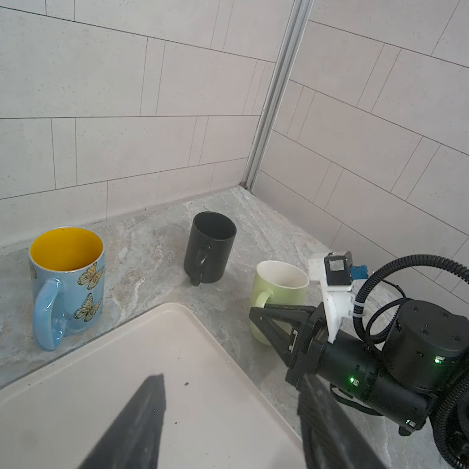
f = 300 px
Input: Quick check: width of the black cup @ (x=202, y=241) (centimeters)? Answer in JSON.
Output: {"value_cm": 7.5}
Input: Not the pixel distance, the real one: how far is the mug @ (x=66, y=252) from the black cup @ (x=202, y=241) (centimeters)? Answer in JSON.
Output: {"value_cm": 20.2}
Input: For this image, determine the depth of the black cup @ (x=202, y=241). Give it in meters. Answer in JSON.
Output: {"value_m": 0.505}
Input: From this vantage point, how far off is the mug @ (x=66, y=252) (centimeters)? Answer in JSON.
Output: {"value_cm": 41.0}
